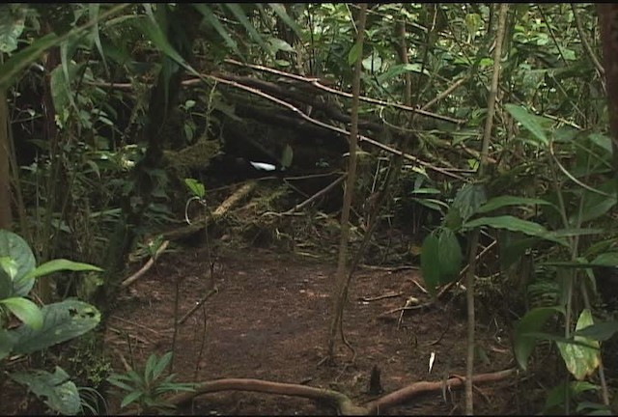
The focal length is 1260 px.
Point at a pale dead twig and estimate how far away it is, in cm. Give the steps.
Pixel: (145, 266)
Endpoints: (124, 288), (169, 241)
Apparent span = √((169 - 124)² + (288 - 241)²) = 65 px
True span ≈ 22.9 cm
Distance from the camera = focal length · true span / apparent span = 1260 · 22.9 / 65 = 443.9 cm
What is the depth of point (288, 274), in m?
4.983
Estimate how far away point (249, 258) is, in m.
5.219
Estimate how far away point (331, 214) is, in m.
5.615
